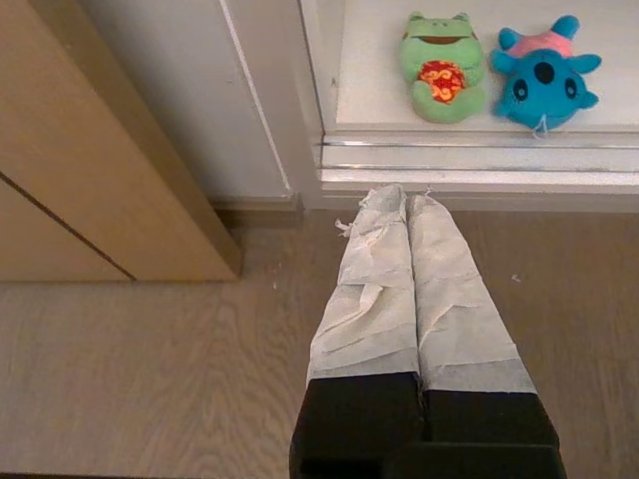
object width the green frog plush at [442, 66]: 5.0 inches.
the wooden panel at [7, 133] camera depth: 16.6 inches.
